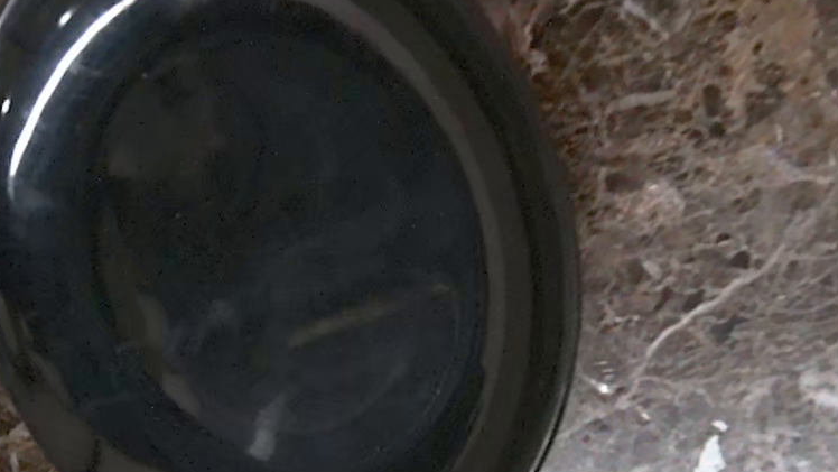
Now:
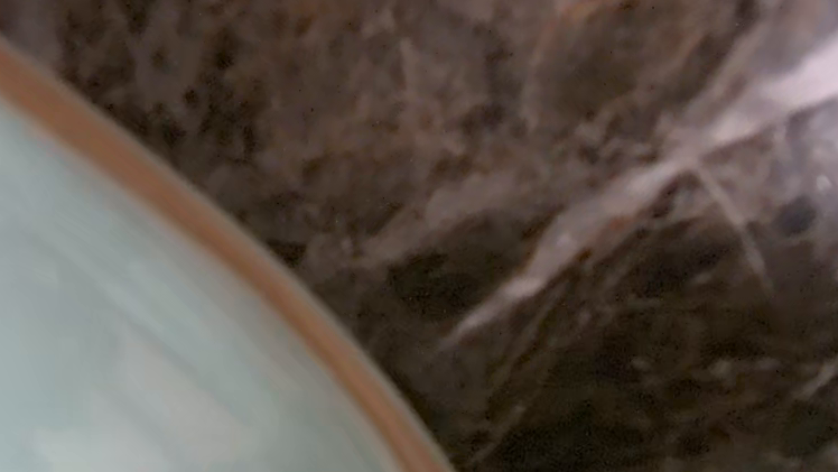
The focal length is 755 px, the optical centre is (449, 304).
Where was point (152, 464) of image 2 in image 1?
out of view
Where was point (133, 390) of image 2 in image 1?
out of view
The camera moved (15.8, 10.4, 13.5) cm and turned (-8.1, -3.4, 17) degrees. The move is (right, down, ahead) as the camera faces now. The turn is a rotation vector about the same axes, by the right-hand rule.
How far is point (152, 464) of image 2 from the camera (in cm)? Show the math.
Match in image 1: out of view, so can't triangulate
Depth by eye ≈ 8.0 cm
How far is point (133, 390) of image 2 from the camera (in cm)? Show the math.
Match in image 1: out of view, so can't triangulate
Depth by eye ≈ 7.6 cm
